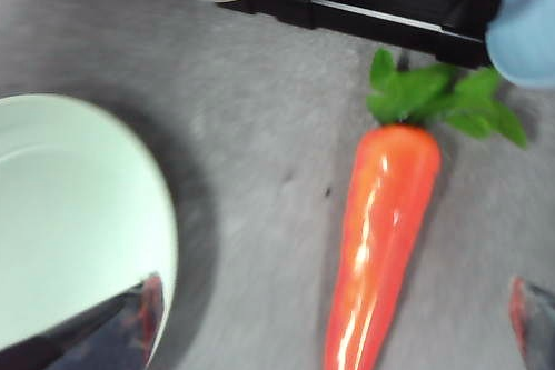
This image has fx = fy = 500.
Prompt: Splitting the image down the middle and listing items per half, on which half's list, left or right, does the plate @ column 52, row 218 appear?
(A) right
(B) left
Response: (B)

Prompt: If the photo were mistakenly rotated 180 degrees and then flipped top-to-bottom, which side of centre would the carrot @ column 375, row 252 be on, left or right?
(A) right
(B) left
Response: (B)

